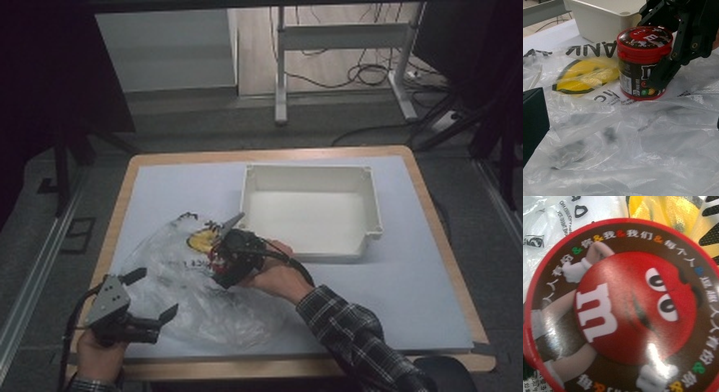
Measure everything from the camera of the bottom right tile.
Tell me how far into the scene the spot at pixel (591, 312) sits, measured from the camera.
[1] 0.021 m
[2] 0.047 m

[2]

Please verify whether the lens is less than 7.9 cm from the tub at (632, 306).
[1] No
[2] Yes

[2]

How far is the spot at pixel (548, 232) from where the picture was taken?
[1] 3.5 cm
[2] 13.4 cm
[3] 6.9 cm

[2]

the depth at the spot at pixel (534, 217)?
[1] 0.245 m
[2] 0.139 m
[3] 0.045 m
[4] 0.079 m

[2]

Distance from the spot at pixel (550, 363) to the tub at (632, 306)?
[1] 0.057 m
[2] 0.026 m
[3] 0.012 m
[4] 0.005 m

[2]

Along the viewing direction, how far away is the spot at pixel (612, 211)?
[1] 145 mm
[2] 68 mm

[1]

